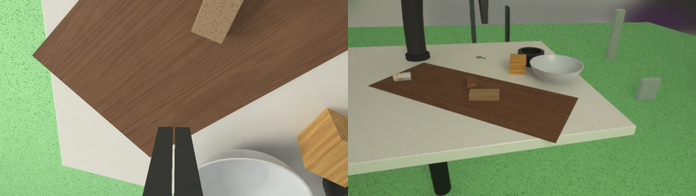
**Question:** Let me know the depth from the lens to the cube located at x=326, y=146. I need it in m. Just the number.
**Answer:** 0.309

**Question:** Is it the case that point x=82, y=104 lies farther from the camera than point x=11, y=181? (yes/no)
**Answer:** no

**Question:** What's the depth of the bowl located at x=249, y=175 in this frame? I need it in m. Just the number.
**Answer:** 0.425

